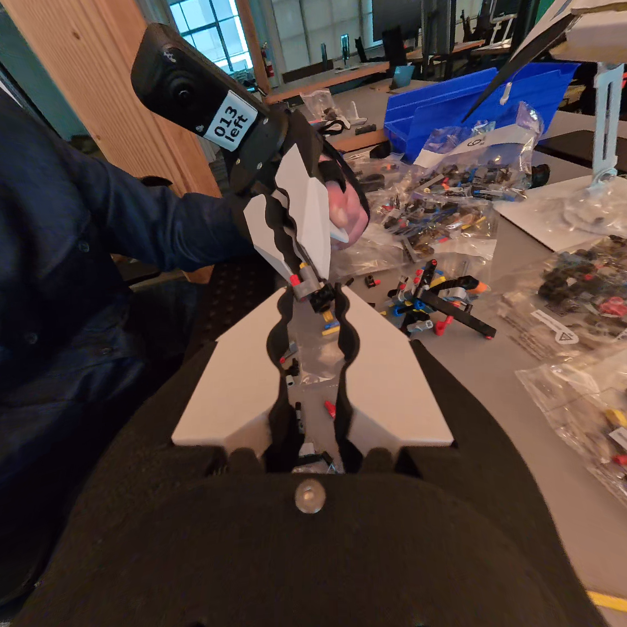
Of the two, the surface at 163,399 and the surface at 487,264, the farther is the surface at 487,264.
Along the camera's viewing axis, the surface at 128,306 is 0.389 meters out.
The z-distance from the camera to the surface at 78,395 is 0.277 meters.
The range from the camera to the surface at 243,201 is 0.215 meters.
The estimated distance from the surface at 179,316 to the surface at 163,399 is 0.490 meters.
